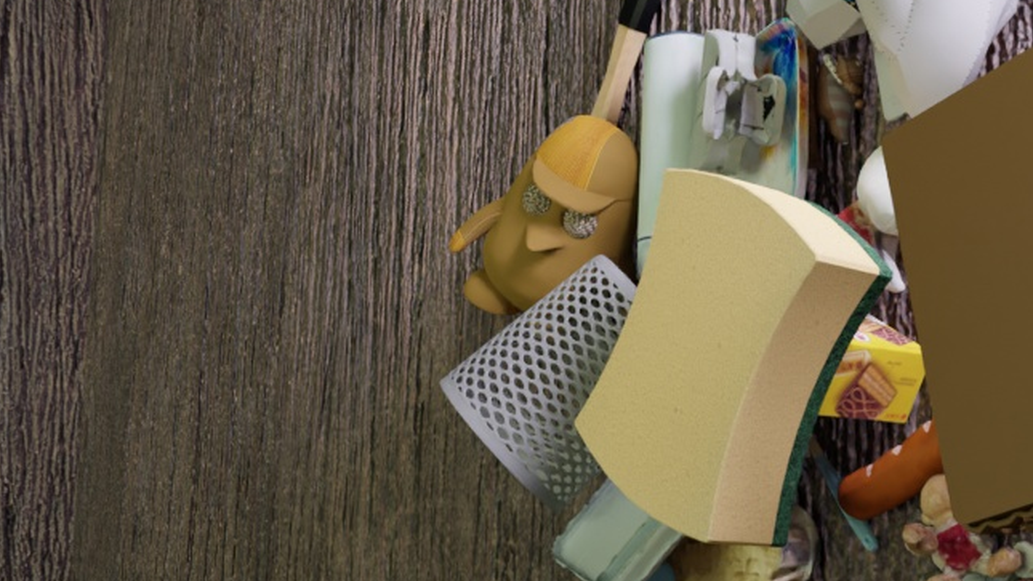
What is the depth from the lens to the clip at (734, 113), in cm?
125.1
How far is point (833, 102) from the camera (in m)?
1.193
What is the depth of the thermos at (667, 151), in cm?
135.3
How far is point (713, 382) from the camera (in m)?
1.054
